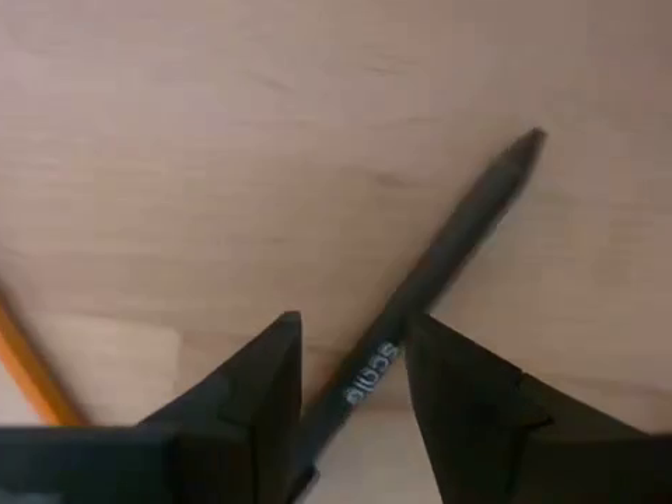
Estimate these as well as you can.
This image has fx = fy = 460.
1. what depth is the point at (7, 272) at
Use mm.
~119 millimeters
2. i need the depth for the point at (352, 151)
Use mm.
~115 millimeters
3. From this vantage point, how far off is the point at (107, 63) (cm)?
~11.2 centimeters
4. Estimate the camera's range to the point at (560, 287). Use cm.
~11.9 centimeters
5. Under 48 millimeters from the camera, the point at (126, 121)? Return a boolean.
False
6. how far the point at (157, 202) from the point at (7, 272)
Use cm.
~4.6 centimeters
